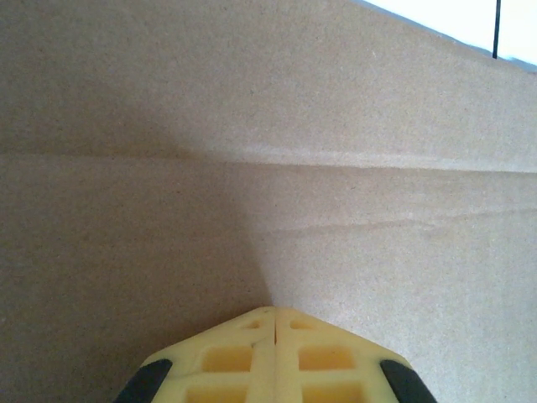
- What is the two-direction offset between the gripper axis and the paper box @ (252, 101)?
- 0.5 centimetres left; 5.7 centimetres up
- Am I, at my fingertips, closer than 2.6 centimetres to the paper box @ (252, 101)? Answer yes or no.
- no
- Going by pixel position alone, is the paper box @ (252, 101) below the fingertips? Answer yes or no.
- no
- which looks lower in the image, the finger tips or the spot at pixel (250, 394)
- the spot at pixel (250, 394)
